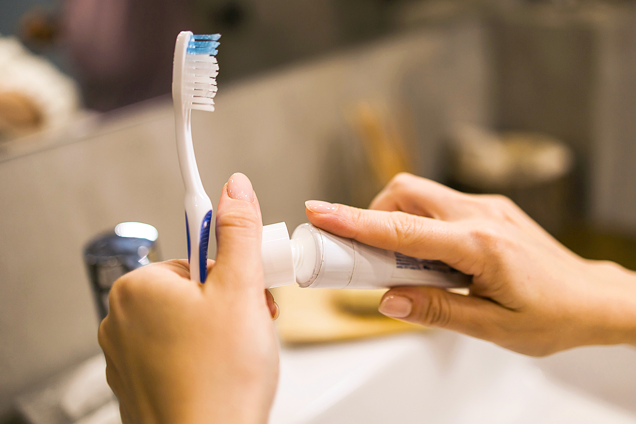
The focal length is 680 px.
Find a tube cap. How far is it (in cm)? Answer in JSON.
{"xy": [277, 256], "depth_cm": 27.2}
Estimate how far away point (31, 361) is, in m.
0.390
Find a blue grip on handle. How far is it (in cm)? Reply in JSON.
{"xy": [204, 246], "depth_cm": 26.1}
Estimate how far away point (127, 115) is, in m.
0.428
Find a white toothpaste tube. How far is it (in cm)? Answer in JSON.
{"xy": [343, 262], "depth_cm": 29.4}
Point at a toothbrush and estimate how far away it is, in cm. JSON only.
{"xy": [185, 100], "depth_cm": 25.8}
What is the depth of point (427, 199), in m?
0.356
